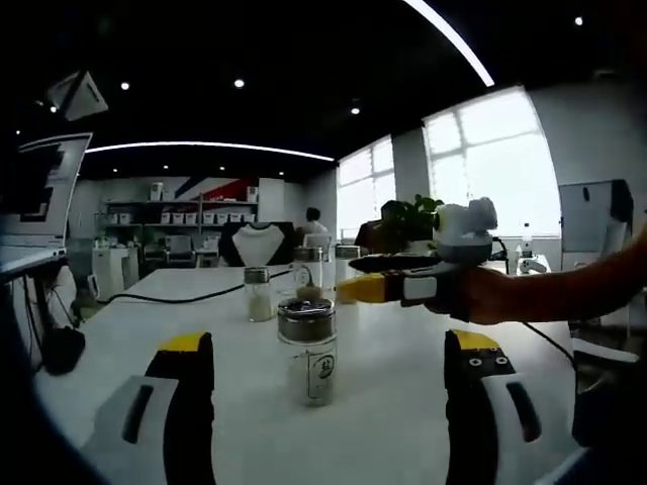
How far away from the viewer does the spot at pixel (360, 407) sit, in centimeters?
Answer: Roughly 13.4 cm.
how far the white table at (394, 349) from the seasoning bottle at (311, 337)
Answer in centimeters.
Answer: Approximately 15.5 cm.
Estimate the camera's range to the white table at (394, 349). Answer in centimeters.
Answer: Roughly 23.5 cm.
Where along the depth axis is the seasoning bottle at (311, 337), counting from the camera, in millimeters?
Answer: The seasoning bottle at (311, 337) sits about 134 mm away.
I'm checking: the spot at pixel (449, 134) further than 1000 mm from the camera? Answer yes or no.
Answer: yes
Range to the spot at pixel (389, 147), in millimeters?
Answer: Maybe 3260 mm.
